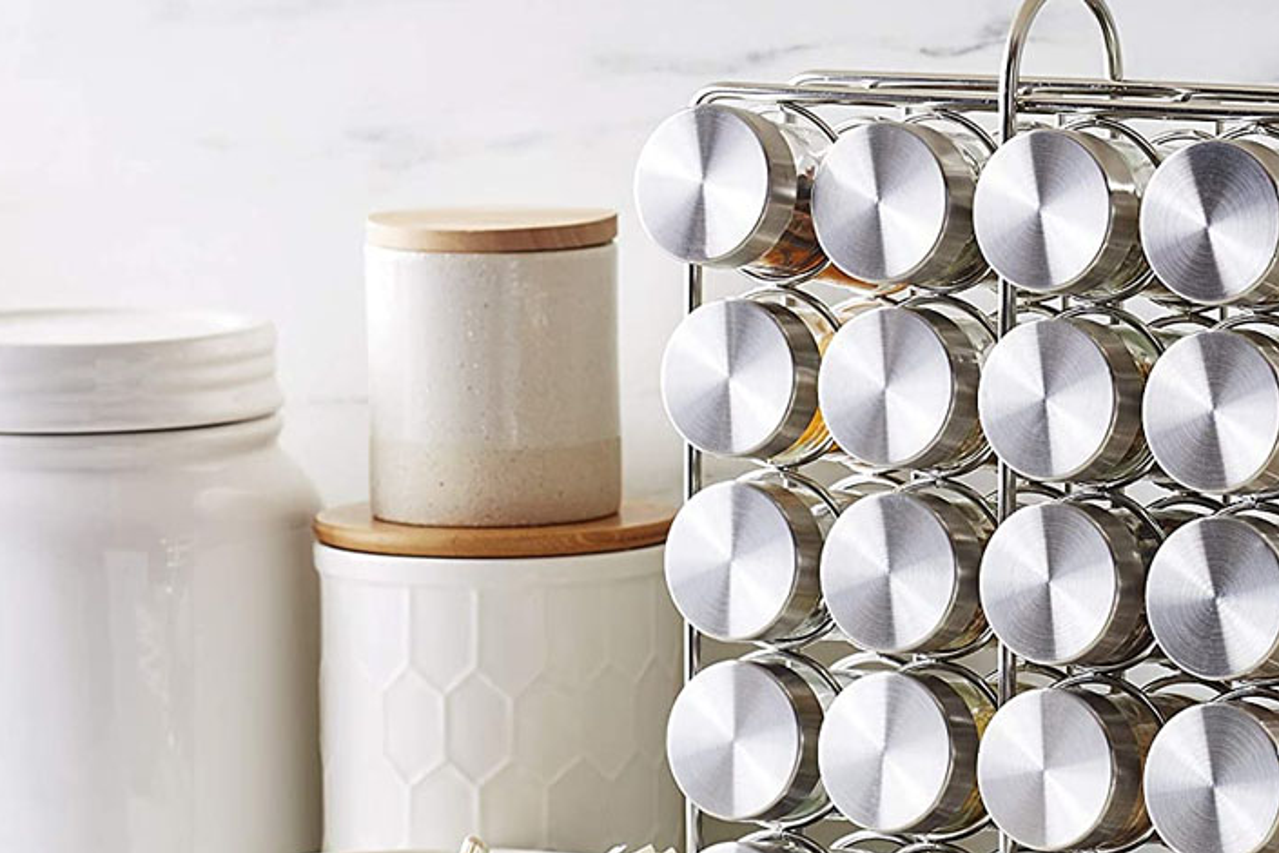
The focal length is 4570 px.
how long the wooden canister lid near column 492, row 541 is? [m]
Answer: 0.110 meters.
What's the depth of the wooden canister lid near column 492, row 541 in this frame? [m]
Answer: 1.430 meters.
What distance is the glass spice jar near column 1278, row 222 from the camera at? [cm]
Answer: 124.1 centimeters.
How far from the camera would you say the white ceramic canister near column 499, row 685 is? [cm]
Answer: 143.5 centimeters.
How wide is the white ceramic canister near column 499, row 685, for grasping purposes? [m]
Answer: 0.111 meters.
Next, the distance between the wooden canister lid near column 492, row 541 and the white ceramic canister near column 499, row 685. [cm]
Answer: 4.5 centimeters.
